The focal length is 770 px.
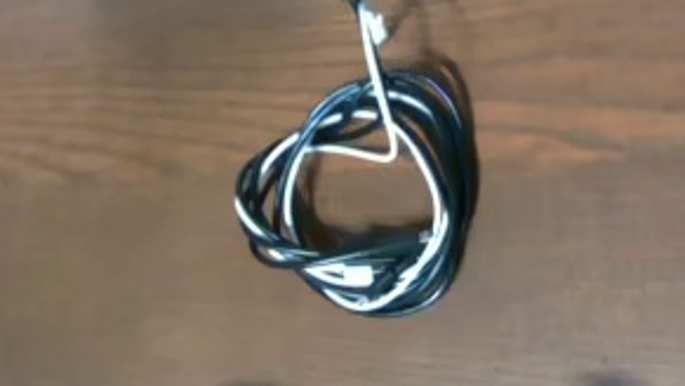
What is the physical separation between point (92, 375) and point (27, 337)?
0.07m

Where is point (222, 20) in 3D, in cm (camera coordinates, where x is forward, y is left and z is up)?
(49.3, 7.5, 11.0)

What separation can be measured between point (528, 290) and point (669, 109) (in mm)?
103

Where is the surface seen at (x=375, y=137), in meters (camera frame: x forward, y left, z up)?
(0.411, -0.019, 0.030)

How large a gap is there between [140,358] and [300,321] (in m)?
0.12

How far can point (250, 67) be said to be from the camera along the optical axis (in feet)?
1.54

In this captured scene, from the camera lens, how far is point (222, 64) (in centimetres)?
48.5

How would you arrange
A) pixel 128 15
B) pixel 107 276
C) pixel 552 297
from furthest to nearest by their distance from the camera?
pixel 128 15
pixel 107 276
pixel 552 297

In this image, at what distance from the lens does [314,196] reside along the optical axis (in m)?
0.42

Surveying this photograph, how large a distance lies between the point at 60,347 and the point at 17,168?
14.4cm

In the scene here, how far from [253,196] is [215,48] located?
126 mm

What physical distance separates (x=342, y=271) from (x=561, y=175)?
11.8cm

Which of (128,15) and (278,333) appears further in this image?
(128,15)

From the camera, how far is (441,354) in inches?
14.31

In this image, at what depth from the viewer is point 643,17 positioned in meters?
0.34

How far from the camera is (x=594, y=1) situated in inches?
14.14

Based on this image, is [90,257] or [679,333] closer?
[679,333]

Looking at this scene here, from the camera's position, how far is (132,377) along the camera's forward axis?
1.533 ft

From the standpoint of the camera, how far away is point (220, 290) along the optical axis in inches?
17.55

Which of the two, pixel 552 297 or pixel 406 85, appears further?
pixel 406 85

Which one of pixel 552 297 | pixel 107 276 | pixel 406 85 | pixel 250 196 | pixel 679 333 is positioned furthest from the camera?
pixel 107 276

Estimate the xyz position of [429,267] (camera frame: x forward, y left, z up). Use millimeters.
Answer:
(363, -42, -35)

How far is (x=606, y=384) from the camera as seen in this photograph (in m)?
0.32
